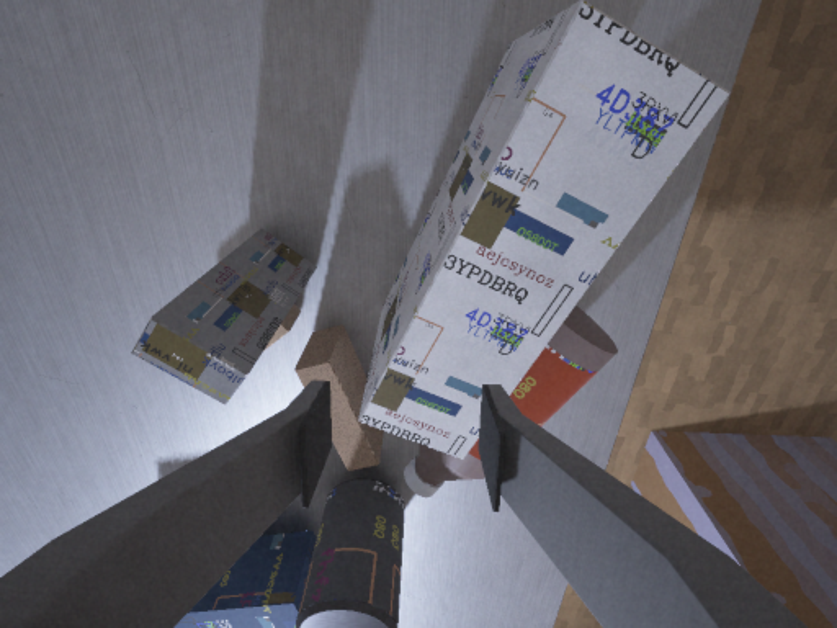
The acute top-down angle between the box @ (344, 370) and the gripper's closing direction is 72 degrees.
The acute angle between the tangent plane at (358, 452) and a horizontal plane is 0 degrees.
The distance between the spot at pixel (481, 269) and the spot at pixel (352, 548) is 264 mm.
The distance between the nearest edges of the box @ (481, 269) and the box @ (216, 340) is 52 mm.
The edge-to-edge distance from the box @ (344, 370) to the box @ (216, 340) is 34 mm.
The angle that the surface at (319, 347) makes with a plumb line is 0 degrees.
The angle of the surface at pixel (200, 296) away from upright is 0 degrees.
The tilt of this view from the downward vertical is 28 degrees.
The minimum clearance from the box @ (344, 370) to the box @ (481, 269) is 33 mm.
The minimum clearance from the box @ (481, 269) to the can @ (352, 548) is 163 mm.
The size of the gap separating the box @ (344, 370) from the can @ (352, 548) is 59 mm.
